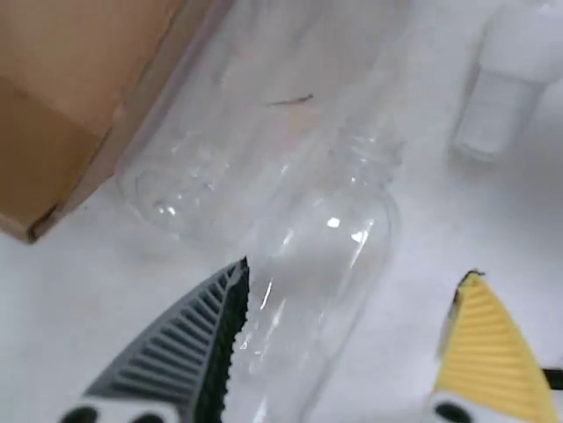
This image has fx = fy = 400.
**Question:** If you stretched a string from the spot at 301,20 straight to the spot at 347,285, how long would it be? (Unit: meters)
**Answer:** Approximately 0.099m.

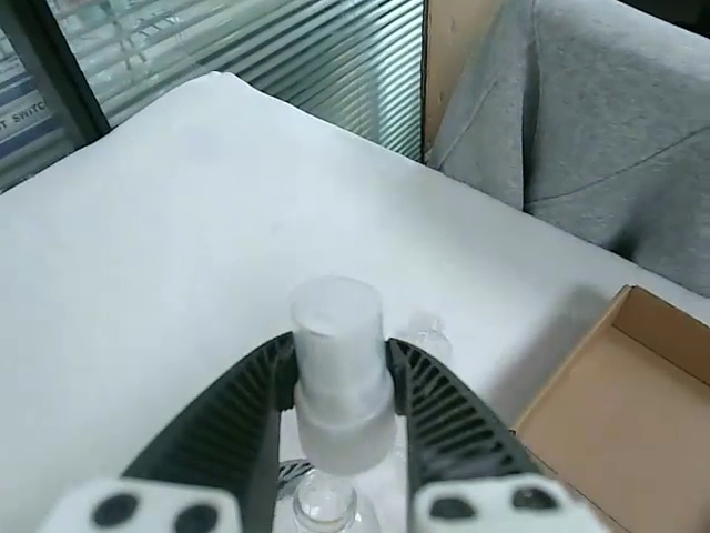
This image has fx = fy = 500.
**Question:** If you stretched a string from the spot at 165,239 straight to the spot at 589,62, how long would it be? (Unit: meters)
**Answer:** Approximately 0.398m.

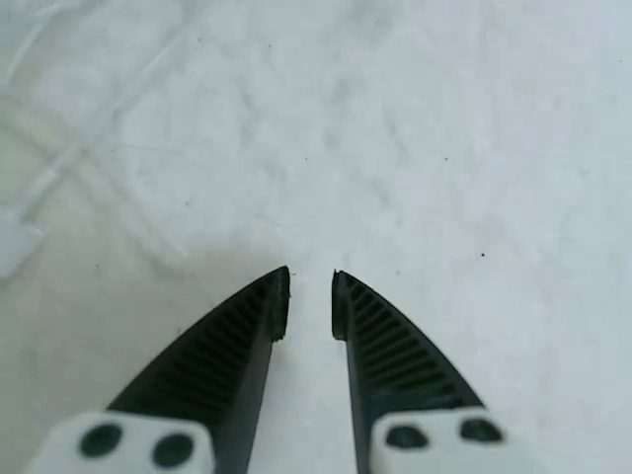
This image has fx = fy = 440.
**Question:** If you stretched a string from the spot at 592,369 straight to the spot at 237,398, how long would it be? (Unit: meters)
**Answer:** Approximately 0.137m.

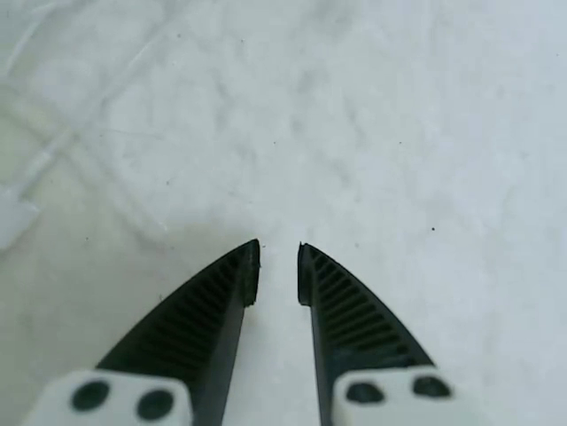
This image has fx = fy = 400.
**Question:** If you stretched a string from the spot at 104,89 straight to the spot at 134,178, how long would it be? (Unit: meters)
**Answer:** Approximately 0.039m.

